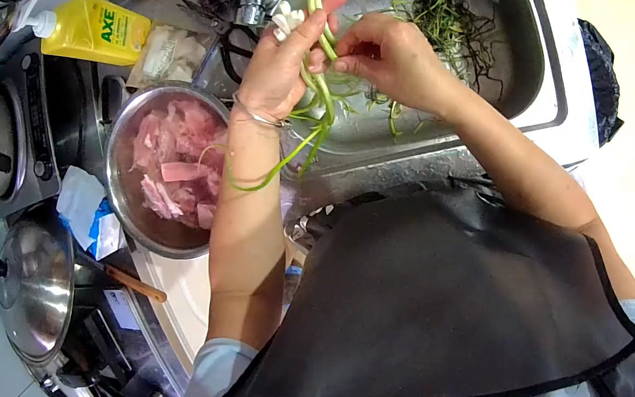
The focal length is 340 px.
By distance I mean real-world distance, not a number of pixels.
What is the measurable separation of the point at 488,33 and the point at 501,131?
455 millimetres

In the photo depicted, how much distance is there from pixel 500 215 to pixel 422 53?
0.17 metres

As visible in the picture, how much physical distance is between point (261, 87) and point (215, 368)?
0.24 meters

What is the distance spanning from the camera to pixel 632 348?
11.3cm

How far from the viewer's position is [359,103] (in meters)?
0.64

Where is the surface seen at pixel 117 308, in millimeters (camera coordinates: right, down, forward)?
(-458, 249, 630)

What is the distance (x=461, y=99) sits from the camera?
0.25m

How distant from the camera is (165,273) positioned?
2.308 feet

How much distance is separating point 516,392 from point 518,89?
22.37 inches

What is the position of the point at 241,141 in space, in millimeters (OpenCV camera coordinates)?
(-71, -52, 302)

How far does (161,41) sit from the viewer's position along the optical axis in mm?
469

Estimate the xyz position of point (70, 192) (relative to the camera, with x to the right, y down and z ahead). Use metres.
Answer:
(-0.477, -0.002, 0.513)

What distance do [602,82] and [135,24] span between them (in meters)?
1.20

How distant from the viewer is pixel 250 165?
0.31 m

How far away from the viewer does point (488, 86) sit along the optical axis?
0.58m

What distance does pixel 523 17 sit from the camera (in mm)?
441

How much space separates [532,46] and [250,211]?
1.741ft

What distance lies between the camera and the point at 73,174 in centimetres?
52.8
